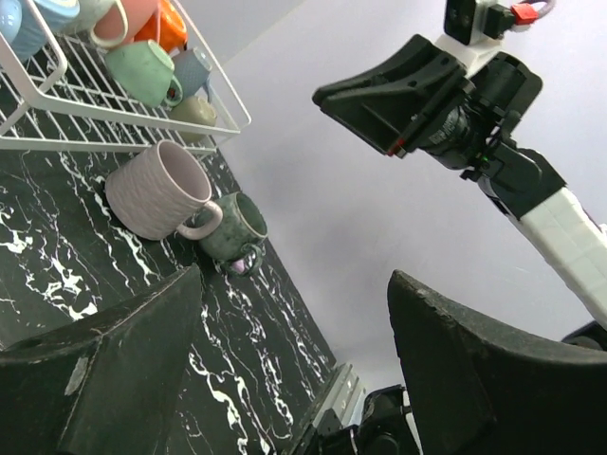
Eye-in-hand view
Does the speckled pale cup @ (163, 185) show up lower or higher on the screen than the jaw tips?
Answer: Higher.
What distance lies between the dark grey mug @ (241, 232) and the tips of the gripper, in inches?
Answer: 14.8 in.
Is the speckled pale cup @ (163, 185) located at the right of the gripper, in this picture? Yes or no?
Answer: No.
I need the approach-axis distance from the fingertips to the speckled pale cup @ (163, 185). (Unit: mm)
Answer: 220 mm.
